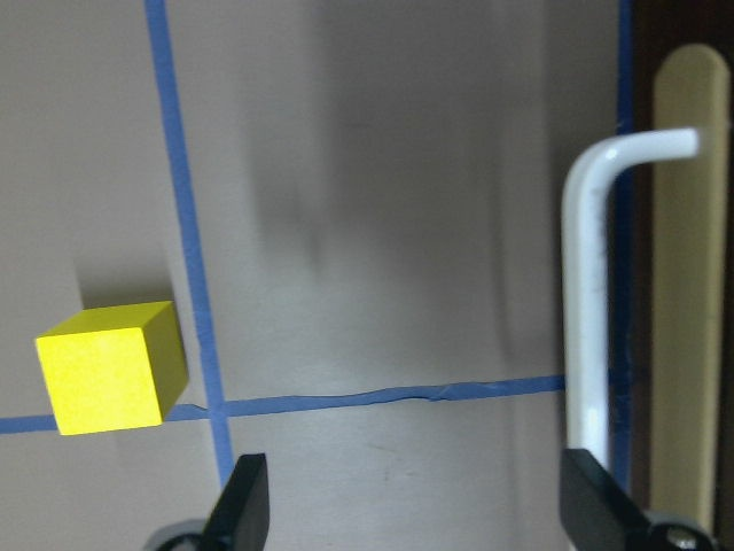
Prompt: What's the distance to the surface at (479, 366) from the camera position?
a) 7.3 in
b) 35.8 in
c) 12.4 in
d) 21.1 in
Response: c

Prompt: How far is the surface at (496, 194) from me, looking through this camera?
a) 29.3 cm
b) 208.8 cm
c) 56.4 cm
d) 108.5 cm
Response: a

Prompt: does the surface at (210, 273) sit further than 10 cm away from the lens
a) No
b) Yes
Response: b

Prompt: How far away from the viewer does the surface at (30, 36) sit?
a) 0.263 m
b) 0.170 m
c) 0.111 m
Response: a

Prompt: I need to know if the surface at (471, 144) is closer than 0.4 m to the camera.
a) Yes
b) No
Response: a

